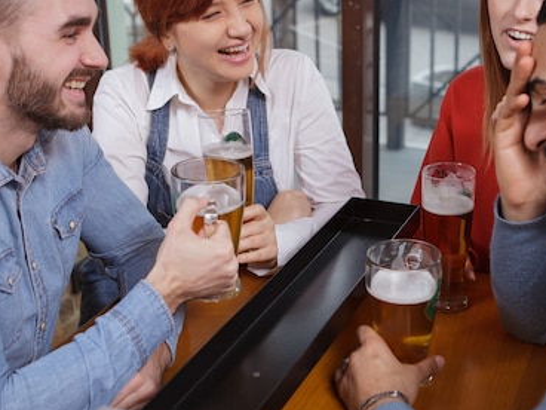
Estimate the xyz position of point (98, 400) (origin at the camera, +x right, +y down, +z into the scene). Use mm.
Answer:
(-229, 257, 1154)

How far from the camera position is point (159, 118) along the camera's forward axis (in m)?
2.03

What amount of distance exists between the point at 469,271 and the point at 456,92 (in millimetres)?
565

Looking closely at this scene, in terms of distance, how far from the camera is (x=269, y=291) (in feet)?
4.22

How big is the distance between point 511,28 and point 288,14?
1.54 metres

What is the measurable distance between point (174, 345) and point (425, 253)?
395mm

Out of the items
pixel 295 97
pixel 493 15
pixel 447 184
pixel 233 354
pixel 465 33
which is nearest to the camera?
pixel 233 354

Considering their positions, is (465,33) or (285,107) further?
(465,33)

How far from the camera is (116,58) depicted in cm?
310

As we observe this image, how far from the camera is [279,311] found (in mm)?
1276

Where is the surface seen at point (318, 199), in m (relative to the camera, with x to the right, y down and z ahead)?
(0.11, -0.01, 2.03)

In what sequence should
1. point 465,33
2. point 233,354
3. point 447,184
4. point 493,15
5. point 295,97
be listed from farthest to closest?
point 465,33 > point 295,97 > point 493,15 > point 447,184 > point 233,354

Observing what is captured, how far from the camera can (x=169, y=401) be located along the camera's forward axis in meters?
1.06

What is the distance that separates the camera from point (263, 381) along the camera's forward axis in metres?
1.10

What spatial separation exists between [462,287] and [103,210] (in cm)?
68

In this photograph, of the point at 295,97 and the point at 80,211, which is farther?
the point at 295,97

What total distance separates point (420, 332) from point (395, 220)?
15.6 inches

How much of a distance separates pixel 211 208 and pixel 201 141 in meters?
0.68

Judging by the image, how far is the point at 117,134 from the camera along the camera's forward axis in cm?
197

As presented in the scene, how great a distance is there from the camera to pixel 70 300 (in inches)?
113

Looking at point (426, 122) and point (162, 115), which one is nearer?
point (162, 115)

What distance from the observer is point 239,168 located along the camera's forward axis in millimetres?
1416

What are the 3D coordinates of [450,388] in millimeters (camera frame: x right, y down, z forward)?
(238, 246, 1147)
